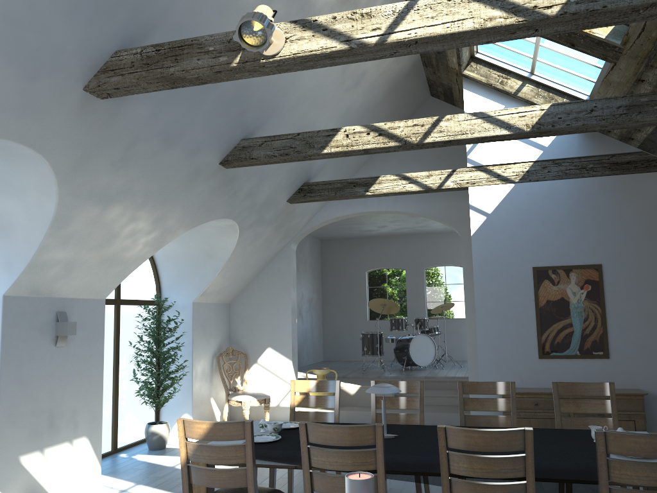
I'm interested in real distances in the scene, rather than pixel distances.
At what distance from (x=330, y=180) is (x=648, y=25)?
4584 mm

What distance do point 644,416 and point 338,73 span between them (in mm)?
4754

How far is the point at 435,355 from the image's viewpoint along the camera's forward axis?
11.0m

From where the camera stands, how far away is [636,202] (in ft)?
20.9

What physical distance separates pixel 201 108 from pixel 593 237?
14.8 ft

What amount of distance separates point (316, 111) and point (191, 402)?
4224 mm

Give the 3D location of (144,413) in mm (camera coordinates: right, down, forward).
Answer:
(-2423, 2194, 7499)

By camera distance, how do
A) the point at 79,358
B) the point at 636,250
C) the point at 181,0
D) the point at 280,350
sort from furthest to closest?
the point at 280,350, the point at 636,250, the point at 79,358, the point at 181,0

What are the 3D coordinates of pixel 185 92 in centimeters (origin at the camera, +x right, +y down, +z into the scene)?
(-113, -122, 451)

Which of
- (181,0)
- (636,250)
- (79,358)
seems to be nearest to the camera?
(181,0)

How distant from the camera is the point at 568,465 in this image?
3124 millimetres

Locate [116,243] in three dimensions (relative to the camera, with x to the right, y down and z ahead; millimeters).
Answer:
(-2015, -27, 5407)

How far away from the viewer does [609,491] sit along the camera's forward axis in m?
2.70

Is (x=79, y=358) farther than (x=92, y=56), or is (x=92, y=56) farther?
(x=79, y=358)

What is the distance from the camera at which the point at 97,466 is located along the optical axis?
228 inches

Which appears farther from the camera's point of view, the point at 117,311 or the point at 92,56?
the point at 117,311

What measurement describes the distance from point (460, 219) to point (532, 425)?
122 inches

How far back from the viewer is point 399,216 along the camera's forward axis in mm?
10900

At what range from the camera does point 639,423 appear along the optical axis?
5.83m

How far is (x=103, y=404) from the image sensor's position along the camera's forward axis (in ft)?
22.1

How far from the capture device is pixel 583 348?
20.9ft

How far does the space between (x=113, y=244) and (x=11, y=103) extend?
2124mm

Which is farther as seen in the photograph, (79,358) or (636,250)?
(636,250)
